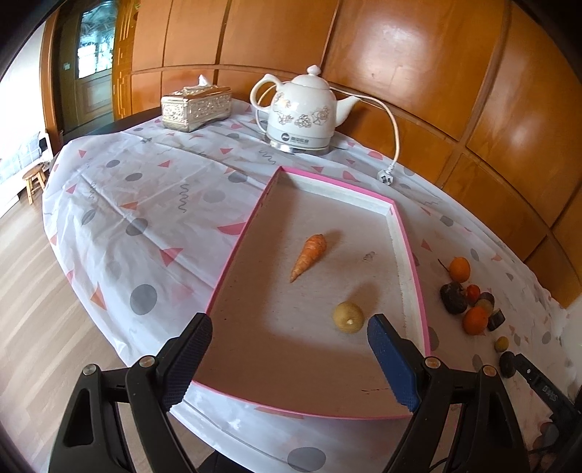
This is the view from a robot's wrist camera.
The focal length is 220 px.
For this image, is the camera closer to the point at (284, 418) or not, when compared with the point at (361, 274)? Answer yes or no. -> yes
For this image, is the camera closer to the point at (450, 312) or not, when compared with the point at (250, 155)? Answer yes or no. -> yes
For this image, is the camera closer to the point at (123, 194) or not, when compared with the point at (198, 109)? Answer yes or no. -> yes
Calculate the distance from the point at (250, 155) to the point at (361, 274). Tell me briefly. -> roughly 0.297 m
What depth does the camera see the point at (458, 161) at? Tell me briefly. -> 0.388 m.
